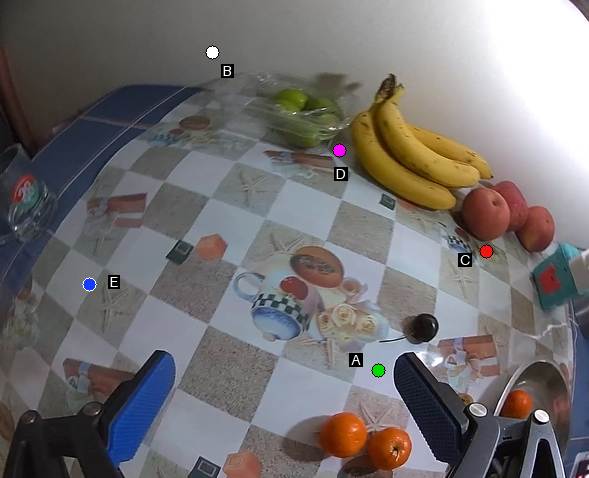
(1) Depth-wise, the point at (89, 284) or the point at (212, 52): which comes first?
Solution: the point at (89, 284)
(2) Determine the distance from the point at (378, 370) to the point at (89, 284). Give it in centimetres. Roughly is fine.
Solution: approximately 30 centimetres
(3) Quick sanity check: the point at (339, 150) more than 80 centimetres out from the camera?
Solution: no
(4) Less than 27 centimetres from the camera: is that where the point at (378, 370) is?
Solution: yes
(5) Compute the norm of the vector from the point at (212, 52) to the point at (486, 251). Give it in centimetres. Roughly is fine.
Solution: approximately 56 centimetres
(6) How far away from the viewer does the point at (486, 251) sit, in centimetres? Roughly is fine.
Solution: approximately 30 centimetres
